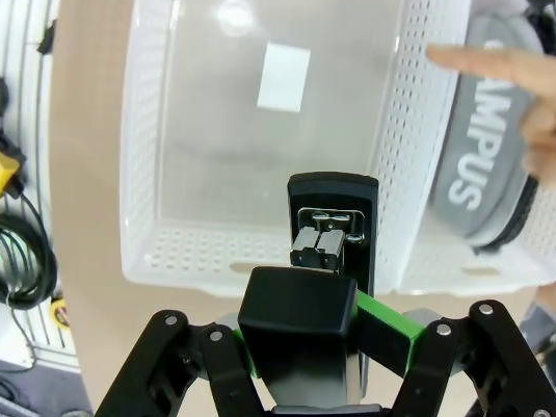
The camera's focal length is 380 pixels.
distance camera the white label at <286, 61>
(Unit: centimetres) 29.2 centimeters from the camera.
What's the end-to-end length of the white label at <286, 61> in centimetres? About 5.2 centimeters.
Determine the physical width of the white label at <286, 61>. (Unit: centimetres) Somewhere near 3.5 centimeters.
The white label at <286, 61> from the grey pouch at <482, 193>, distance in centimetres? roughly 19.7 centimeters
